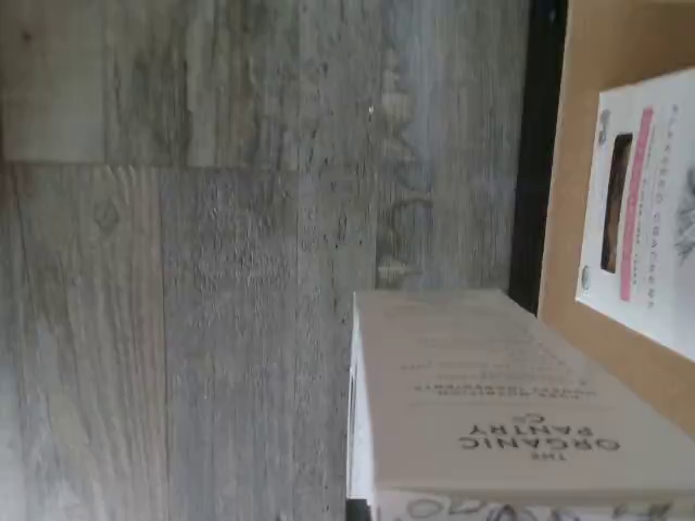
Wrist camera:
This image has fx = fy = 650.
How far do you reckon the point at (136, 138) is from the point at (320, 218)? In inches, please. About 5.0 inches, straight-line.
How far do you reckon the point at (369, 227) is from the point at (339, 492)? In inches, please. About 7.6 inches, straight-line.
How far do you reckon the point at (374, 149) is from the point at (604, 185)? In inches, please. About 5.9 inches, straight-line.
In this picture, how far from the camera is the point at (604, 185)? In inches, please. It's about 14.0 inches away.
Could you estimate how far the point at (136, 138) is from the camera? In inches, please. 16.5 inches, roughly.
What's the depth of the point at (154, 443) in this frame? In inches, please. It's about 18.0 inches away.
